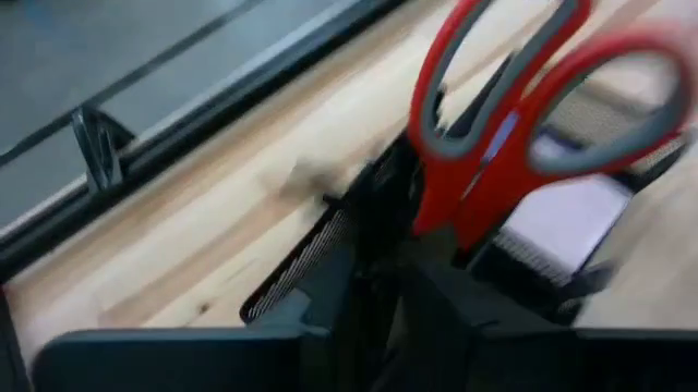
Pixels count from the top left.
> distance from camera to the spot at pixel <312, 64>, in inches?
~12.2 in
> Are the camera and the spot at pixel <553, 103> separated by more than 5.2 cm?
yes
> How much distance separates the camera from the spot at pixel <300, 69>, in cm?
~30.5 cm
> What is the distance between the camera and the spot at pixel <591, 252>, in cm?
~20.8 cm
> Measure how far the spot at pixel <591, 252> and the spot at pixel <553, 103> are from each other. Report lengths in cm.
~14.1 cm
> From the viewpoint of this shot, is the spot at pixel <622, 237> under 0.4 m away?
yes
